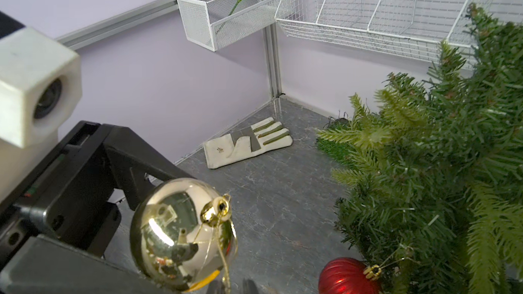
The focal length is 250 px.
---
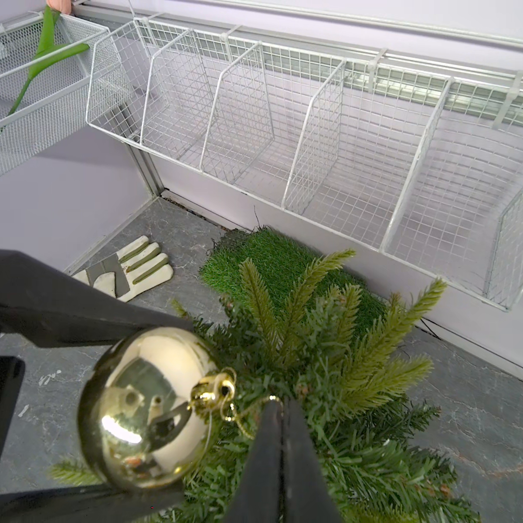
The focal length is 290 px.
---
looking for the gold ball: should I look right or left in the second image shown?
left

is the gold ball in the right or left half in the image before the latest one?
left

